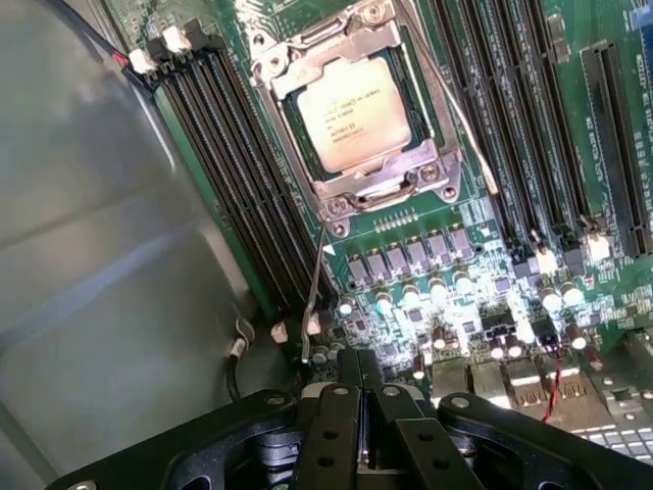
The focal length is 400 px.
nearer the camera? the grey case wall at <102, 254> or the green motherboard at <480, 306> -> The grey case wall is nearer the lens.
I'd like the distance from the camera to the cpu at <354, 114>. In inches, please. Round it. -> 7 in, roughly.
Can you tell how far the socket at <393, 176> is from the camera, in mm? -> Somewhere near 183 mm.
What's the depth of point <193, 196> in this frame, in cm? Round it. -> Somewhere near 21 cm.
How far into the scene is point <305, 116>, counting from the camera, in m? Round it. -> 0.18 m, roughly.
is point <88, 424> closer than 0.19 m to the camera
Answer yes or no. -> yes
